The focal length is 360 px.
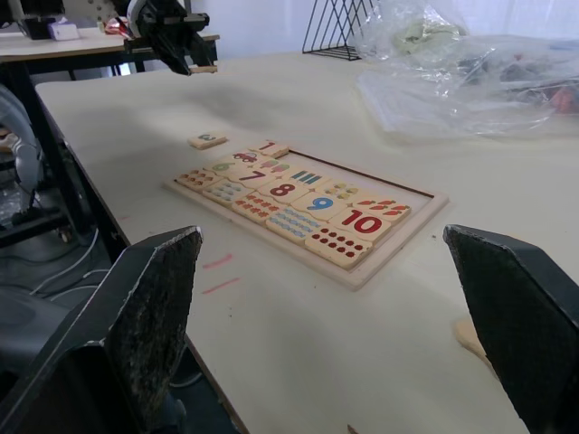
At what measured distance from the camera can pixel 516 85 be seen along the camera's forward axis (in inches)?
17.59

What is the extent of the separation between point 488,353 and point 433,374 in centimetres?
7.8

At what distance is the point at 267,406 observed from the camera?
0.142 metres

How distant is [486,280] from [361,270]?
0.411 feet

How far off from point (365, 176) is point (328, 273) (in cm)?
12.9

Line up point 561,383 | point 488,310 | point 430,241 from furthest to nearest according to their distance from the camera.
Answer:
point 430,241
point 488,310
point 561,383

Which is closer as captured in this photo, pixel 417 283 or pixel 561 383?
pixel 561 383

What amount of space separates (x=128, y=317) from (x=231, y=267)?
0.156m

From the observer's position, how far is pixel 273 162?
1.083 ft

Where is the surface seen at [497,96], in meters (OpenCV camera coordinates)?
(0.261, -0.154, 0.444)

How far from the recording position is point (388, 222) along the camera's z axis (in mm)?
239

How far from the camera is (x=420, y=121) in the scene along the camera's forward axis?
36.6 centimetres

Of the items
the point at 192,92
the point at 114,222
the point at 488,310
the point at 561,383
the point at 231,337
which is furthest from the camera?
the point at 192,92

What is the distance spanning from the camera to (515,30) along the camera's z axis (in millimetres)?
710

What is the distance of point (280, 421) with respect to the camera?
5.38 inches

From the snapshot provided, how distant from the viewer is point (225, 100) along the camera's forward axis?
53.8 centimetres

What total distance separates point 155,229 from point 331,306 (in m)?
0.142

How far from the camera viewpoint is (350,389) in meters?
0.146

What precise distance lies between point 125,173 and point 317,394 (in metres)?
0.280

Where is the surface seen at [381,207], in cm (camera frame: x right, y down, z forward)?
(6.5, -0.7, 25.5)

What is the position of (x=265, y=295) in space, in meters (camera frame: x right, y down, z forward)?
(-0.014, 0.042, 0.195)

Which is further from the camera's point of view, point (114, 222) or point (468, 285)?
point (114, 222)
